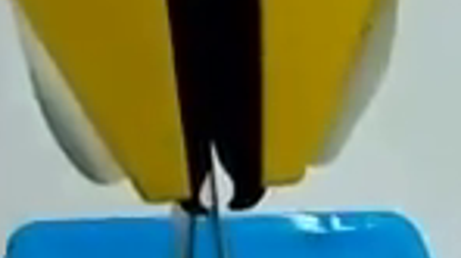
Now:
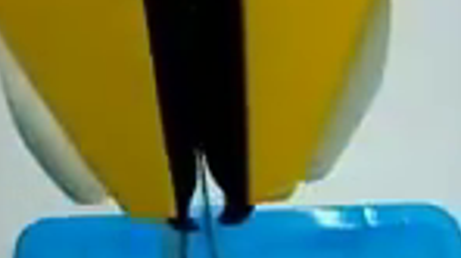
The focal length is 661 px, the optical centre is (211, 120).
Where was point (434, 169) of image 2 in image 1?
[398, 180]
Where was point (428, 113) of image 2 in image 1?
[399, 130]
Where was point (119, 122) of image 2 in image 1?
moved
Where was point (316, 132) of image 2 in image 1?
moved
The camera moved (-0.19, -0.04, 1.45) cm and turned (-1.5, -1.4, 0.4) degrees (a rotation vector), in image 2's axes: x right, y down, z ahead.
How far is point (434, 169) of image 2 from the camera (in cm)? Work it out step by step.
Match in image 1: (398, 180)
Lens distortion: too large to triangulate
Estimated depth ≈ 26.7 cm
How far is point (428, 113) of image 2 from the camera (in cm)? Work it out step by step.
Match in image 1: (399, 130)
Lens distortion: too large to triangulate
Estimated depth ≈ 29.2 cm
